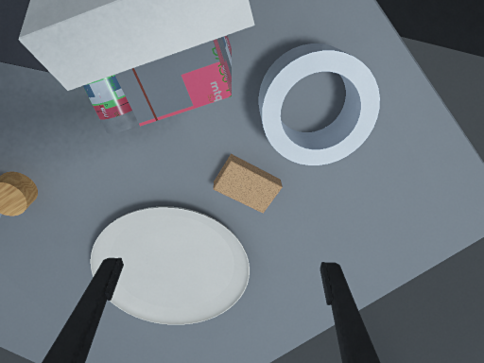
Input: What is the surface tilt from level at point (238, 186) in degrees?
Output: approx. 0 deg
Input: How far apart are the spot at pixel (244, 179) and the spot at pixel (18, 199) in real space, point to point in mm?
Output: approx. 258 millimetres
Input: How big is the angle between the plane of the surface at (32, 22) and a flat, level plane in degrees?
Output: approx. 61 deg
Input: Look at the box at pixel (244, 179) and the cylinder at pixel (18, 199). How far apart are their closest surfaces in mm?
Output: approx. 212 millimetres
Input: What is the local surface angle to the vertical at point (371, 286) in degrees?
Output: approx. 90 deg
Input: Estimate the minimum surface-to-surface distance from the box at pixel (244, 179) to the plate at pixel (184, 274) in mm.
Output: approx. 39 millimetres
